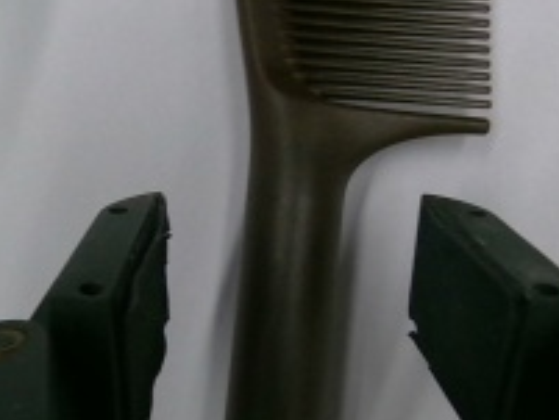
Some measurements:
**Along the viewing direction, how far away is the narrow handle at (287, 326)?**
about 11.4 centimetres

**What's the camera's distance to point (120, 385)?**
about 7.4 centimetres

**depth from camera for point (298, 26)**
about 11.8 centimetres

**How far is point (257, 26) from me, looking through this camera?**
about 11.8 centimetres

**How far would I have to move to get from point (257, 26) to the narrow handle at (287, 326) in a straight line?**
about 5.8 centimetres

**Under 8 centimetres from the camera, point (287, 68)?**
no

